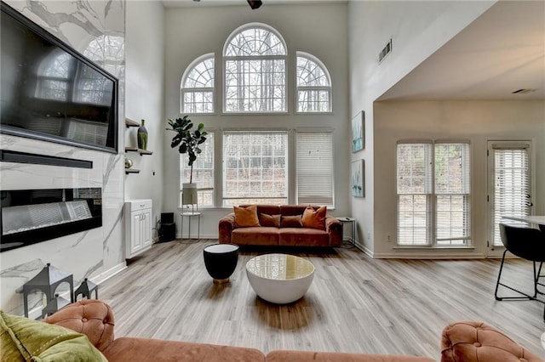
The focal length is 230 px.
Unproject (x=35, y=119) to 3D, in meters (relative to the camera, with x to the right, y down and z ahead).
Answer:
(-2.32, -0.60, 2.27)

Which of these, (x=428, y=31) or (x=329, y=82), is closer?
(x=428, y=31)

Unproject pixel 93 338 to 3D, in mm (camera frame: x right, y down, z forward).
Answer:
(-884, 779, 1147)

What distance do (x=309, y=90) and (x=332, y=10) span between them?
1.89 m

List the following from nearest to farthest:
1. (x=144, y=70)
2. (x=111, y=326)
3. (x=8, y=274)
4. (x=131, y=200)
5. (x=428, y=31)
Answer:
(x=111, y=326)
(x=8, y=274)
(x=428, y=31)
(x=131, y=200)
(x=144, y=70)

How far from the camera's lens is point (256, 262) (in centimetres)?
288

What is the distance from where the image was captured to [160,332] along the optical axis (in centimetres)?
204

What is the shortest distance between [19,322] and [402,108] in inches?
190

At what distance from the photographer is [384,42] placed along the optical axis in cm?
365

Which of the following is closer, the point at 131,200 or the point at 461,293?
the point at 461,293

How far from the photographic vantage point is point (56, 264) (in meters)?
2.49

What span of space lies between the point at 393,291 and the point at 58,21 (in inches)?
195

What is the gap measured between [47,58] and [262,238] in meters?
3.75

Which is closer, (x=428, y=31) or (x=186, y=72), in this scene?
(x=428, y=31)

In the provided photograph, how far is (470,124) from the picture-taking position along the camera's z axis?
4.02m

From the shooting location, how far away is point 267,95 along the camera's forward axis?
18.4 feet

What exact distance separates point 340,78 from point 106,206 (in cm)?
530

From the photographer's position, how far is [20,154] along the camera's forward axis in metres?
2.14

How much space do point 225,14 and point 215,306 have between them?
20.2 ft

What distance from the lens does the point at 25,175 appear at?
7.19ft

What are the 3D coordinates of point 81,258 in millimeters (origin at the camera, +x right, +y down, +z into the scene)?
(-2315, 944, 2818)

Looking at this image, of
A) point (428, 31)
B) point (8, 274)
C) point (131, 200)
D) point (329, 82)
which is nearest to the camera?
point (8, 274)

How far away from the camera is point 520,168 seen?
3988 mm
